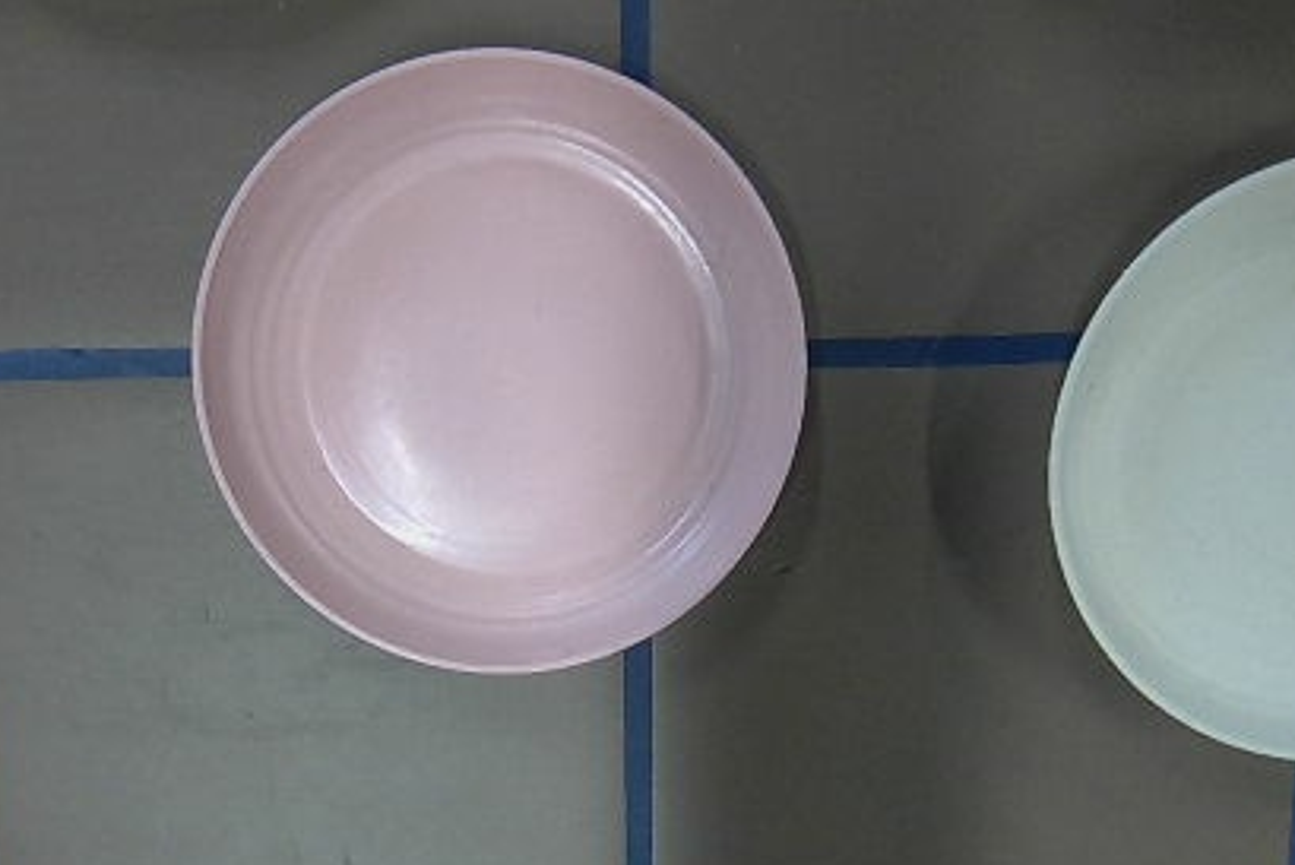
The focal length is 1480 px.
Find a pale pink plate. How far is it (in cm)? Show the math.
Position in the image: (495, 359)
Edge pixels: (500, 49), (500, 673)
Apparent span = 673 - 49 = 624 px
True span ≈ 20.6 cm
Distance from the camera = focal length * true span / apparent span = 1480 * 20.6 / 624 = 48.9 cm
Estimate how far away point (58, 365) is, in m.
0.508
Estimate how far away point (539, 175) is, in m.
0.491
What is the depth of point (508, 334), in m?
0.503
